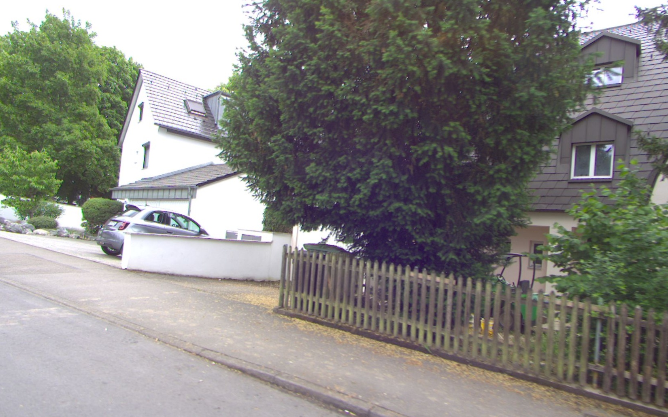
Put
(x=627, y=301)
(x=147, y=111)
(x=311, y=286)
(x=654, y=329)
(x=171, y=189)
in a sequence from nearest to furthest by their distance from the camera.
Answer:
(x=654, y=329) < (x=627, y=301) < (x=311, y=286) < (x=171, y=189) < (x=147, y=111)

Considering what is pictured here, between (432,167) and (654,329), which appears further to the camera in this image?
(432,167)

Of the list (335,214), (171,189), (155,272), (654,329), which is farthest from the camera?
(171,189)

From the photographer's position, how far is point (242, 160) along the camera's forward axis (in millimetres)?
6172

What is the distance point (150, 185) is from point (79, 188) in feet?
120

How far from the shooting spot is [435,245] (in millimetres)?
6361

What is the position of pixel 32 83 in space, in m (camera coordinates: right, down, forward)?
(-19.37, -7.75, 26.87)

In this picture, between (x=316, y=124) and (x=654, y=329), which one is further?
(x=316, y=124)

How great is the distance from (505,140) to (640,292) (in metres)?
2.30

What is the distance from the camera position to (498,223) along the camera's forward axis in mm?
5172

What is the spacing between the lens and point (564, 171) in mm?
12099

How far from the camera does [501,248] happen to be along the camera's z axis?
768 cm

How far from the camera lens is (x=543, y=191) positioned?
12306 mm

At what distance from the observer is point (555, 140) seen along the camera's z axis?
15.4 feet

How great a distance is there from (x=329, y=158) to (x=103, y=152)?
27.9m

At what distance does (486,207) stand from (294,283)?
9.90 feet

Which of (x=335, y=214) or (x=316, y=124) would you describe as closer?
(x=316, y=124)

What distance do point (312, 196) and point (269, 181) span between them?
757 mm

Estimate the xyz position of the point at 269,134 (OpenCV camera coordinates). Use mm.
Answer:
(-957, -1069, 6068)

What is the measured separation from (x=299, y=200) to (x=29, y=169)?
2226cm

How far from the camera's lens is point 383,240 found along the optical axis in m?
7.24

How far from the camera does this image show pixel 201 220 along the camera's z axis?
14553mm

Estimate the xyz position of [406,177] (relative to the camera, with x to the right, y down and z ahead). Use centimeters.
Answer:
(105, -43, 573)
